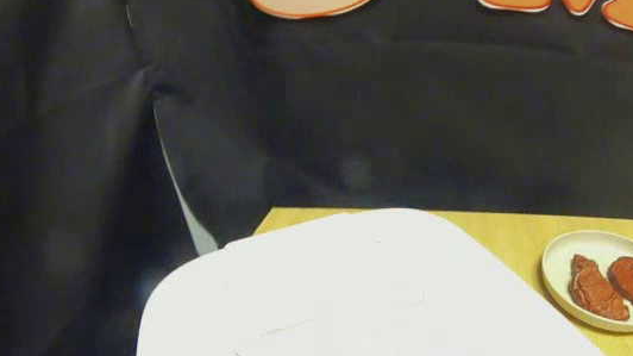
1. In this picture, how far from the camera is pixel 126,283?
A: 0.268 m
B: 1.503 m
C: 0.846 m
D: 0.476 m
C
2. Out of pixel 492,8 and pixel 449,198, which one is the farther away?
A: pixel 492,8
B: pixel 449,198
B
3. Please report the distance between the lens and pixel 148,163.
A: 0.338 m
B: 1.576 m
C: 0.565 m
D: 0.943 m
D
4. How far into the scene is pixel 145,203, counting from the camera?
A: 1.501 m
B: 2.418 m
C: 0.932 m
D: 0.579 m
C
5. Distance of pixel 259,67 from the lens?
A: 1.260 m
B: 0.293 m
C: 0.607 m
C
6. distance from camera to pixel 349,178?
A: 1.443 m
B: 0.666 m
B
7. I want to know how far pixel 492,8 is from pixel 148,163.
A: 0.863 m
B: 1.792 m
A
